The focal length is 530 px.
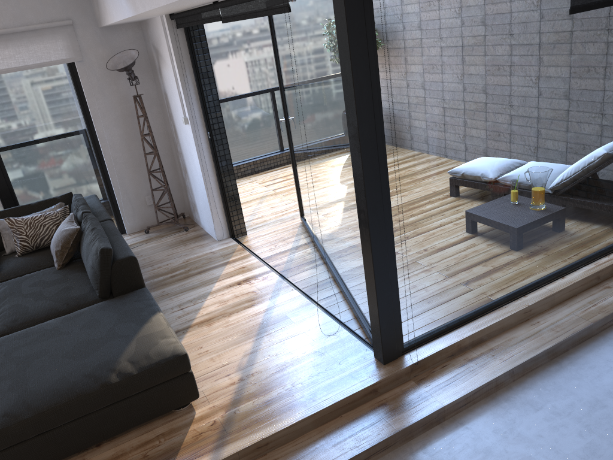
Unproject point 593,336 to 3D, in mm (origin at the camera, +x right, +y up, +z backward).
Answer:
(1789, -615, -3309)

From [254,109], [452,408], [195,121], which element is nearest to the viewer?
[452,408]

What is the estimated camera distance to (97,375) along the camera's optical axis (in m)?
2.72

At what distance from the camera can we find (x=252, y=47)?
133 ft

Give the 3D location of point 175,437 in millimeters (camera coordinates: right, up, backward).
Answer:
(-680, -1031, -2747)

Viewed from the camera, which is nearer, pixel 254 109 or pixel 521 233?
pixel 521 233

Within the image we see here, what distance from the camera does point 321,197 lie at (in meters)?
4.01

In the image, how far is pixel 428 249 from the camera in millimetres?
2999

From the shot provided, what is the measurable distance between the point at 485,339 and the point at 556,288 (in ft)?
2.21

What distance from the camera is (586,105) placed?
329 cm

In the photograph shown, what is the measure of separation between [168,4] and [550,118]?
7.53 feet

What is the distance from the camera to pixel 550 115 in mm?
3159

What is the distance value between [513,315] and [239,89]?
4060 centimetres

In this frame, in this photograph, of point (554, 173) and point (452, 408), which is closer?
point (452, 408)

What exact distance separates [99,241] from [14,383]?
1.15m

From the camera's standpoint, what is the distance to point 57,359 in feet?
9.49

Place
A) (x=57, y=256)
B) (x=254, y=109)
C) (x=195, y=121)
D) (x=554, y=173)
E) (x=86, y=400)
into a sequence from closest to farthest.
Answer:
(x=86, y=400) → (x=554, y=173) → (x=57, y=256) → (x=195, y=121) → (x=254, y=109)

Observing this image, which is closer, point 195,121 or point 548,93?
point 548,93

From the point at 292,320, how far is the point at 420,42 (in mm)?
1950

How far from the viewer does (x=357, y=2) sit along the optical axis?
2.32 metres

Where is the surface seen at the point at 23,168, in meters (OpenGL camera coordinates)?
(-2.75, 0.67, -5.15)

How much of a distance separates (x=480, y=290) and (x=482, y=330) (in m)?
0.25

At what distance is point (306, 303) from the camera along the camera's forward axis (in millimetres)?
3809
